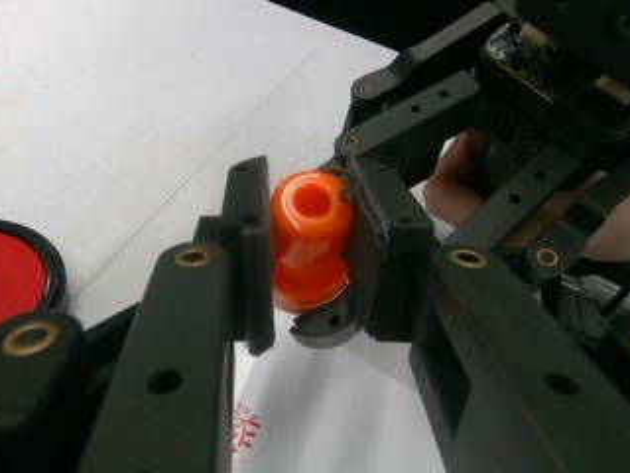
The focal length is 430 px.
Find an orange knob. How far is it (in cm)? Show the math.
Position in the image: (310, 213)
Opposite edges: (312, 172), (312, 308)
Size in the image = 308 − 172 = 136 px
Real size ≈ 3.3 cm
Distance = focal length × real size / size in the image = 430 × 3.3 / 136 = 10.4 cm
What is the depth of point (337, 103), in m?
0.32
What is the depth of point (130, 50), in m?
0.31
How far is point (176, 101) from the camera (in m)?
0.28
